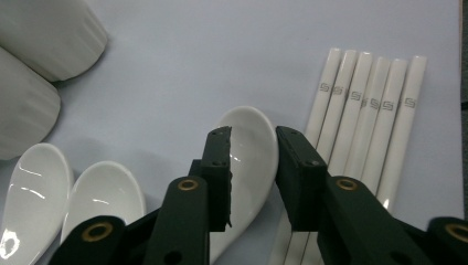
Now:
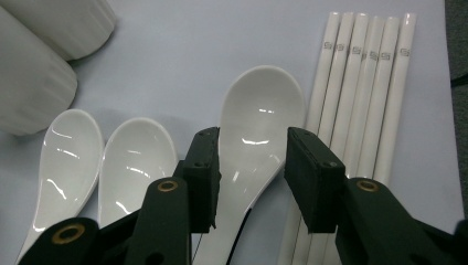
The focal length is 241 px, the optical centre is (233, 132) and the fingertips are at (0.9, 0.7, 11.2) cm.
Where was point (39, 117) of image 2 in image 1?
[13, 145]
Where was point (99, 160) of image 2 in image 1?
[66, 202]
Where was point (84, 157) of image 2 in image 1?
[50, 198]
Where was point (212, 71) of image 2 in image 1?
[199, 104]
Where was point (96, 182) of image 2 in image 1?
[60, 226]
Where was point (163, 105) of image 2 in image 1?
[144, 139]
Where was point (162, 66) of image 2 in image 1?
[149, 94]
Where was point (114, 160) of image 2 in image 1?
[79, 205]
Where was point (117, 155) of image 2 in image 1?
[83, 199]
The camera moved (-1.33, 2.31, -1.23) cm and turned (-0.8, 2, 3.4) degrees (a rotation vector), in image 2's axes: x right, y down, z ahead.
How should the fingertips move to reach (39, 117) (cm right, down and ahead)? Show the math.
Match in image 1: (13, 145)
Lens distortion: small
With the camera's turn undone = (13, 145) rotated by (0.8, -2, -3.4) degrees = (-2, 156)
Disparity in x = -2 - 39 = -41 px
Pixels from centre = -2 - 233 = -235 px
Depth = (focal length × move right - pixels from centre × move ahead) / disparity = (241 × (-1.33) - (-235) × (-1.23)) / (-41) = (-320.53 - 289.05) / (-41) = -609.58 / (-41) = 14.9 cm
Right of the camera ≈ -12.2 cm
Down from the camera ≈ -0.9 cm
Offset = (right, down, depth) - fingertips = (-12.2, -0.9, 14.9) - (0.9, 0.7, 11.2) = (-13.1, -1.6, 3.7) cm
Would closing now pinch that exact spot? no
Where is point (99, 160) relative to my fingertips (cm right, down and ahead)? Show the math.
Match in image 1: (66, 202)
Lens distortion: small
With the camera's turn undone = (66, 202) rotated by (0.8, -2, -3.4) degrees = (58, 210)
Disparity in y = 210 - 160 = 50 px
Pixels from centre = 210 - 132 = 78 px
Depth = (focal length × move down - pixels from centre × move ahead) / disparity = (241 × 2.31 - 78 × (-1.23)) / 50 = (556.71 - (-95.94)) / 50 = 652.65 / 50 = 13.1 cm
Right of the camera = (x - centre x) × depth / focal length = (99 - 233) × 13.1 / 241 = -7.3 cm
Down from the camera = (y - centre y) × depth / focal length = (160 - 132) × 13.1 / 241 = 1.5 cm
Offset = (right, down, depth) - fingertips = (-7.3, 1.5, 13.1) - (0.9, 0.7, 11.2) = (-8.2, 0.8, 1.9) cm
Would closing now pinch that exact spot? no
